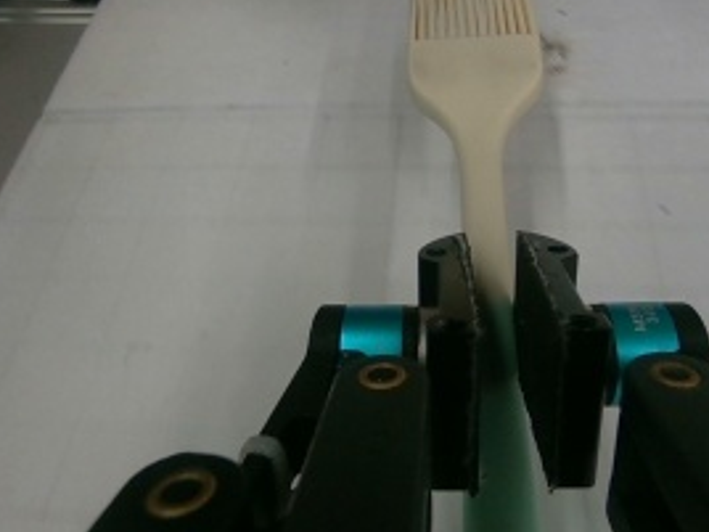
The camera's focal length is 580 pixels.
Pixel (289, 337) lies at roughly 14.7cm from the camera.
The z-distance from the camera to pixel (162, 128) is 19.3cm.
The distance from the camera to the brush located at (474, 38) is 13.7cm.
Relative to the camera, pixel (165, 244) sits at a depth of 16.8cm.
Measured from the camera, pixel (609, 149) is 16.1cm away.
From the viewpoint of this photo, pixel (490, 448) is 8.3cm away.
Of pixel (448, 358) and pixel (244, 1), the lower depth value goes to pixel (448, 358).
